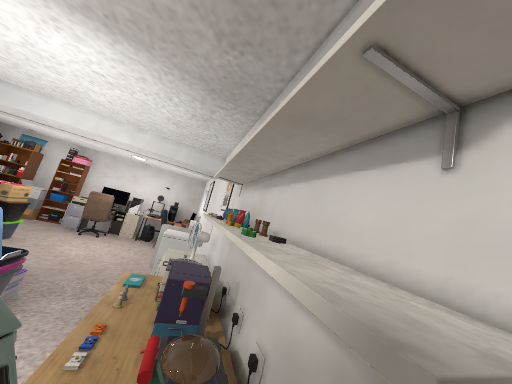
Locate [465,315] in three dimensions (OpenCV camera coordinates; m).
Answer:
(0.275, 0.162, 0.245)

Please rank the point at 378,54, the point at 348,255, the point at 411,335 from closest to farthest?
the point at 411,335 → the point at 378,54 → the point at 348,255

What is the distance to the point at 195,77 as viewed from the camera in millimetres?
1383

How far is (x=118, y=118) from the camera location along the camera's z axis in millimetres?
2646

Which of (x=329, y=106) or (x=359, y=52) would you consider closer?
(x=359, y=52)

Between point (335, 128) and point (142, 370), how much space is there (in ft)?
2.036

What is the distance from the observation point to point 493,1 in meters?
0.187

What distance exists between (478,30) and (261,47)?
1023 millimetres

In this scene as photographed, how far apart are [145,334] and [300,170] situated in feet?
3.264

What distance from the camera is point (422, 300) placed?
27.1 cm

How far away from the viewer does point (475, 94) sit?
28.7 cm

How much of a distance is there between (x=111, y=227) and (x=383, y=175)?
6.936m

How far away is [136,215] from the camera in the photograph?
5736mm

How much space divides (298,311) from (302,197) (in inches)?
14.21

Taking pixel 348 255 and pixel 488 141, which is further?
pixel 348 255

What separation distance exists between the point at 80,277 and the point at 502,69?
164.29 inches

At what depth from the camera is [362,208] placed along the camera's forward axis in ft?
1.442

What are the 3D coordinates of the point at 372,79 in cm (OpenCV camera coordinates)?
(19.1, -18.4, 30.6)

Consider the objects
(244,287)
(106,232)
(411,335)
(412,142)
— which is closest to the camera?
(411,335)

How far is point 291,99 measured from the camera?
15.83 inches

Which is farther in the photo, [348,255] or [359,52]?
[348,255]

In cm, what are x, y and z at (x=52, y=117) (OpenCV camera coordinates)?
(-270.6, -99.1, 248.6)

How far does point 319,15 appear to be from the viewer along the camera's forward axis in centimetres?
79.7
